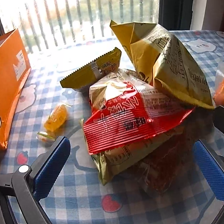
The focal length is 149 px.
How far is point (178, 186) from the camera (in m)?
0.140
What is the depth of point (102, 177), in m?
0.121
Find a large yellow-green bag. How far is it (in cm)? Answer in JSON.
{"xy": [168, 70], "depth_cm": 13.8}
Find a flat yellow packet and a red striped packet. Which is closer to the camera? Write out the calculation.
Flat yellow packet: pixel (93, 70), depth: about 18.9 cm
Red striped packet: pixel (137, 118), depth: about 11.7 cm
Compare the depths: 11.7 < 18.9
Closer to the camera: red striped packet
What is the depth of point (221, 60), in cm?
31.5
